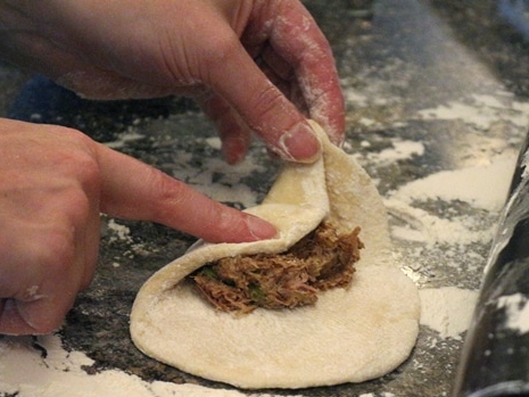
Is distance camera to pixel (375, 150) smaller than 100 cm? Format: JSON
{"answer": true}
